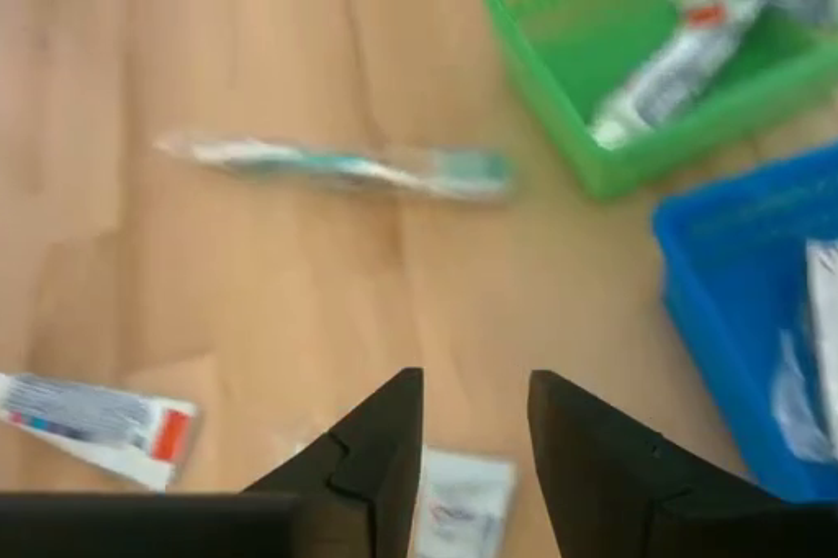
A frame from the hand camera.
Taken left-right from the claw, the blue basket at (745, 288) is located 11.1 cm to the right.
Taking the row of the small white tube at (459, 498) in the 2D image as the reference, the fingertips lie above it.
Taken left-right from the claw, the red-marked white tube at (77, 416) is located 15.9 cm to the left.
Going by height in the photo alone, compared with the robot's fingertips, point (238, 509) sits lower.
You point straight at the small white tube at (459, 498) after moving 0.3 cm to the left and 7.7 cm down.
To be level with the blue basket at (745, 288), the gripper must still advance 10.0 cm.
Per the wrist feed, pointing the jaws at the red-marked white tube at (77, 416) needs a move down.
